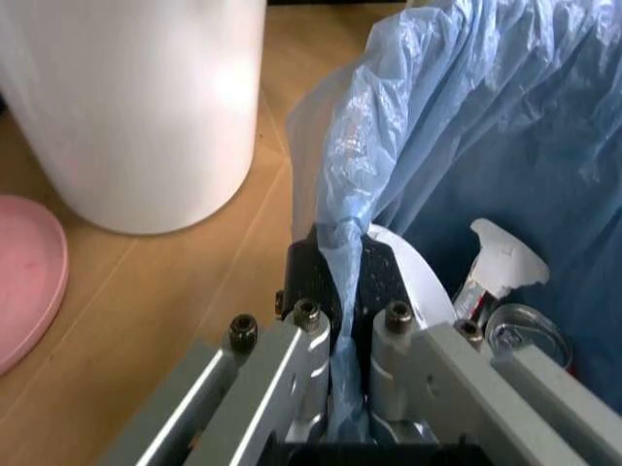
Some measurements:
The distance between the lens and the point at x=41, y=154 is 0.404 meters.
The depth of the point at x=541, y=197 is 0.200 meters.
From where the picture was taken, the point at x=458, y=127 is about 0.172 meters away.
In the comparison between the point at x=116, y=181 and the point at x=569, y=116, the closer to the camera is the point at x=569, y=116.
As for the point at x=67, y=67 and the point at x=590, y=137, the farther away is the point at x=67, y=67.
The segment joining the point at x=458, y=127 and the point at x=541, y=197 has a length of 0.077 meters.
